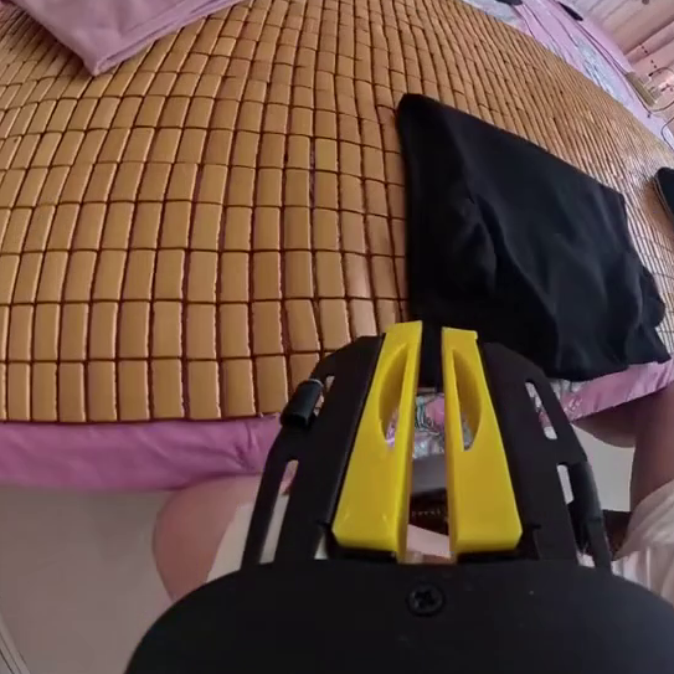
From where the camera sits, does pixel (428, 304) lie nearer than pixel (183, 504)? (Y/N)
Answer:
N
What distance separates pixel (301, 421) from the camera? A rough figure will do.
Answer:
around 9 cm
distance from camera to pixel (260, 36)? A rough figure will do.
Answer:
around 33 cm
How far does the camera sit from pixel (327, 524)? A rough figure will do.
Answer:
around 7 cm
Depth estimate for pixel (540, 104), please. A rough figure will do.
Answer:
around 48 cm
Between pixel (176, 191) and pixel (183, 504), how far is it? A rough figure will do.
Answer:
around 23 cm
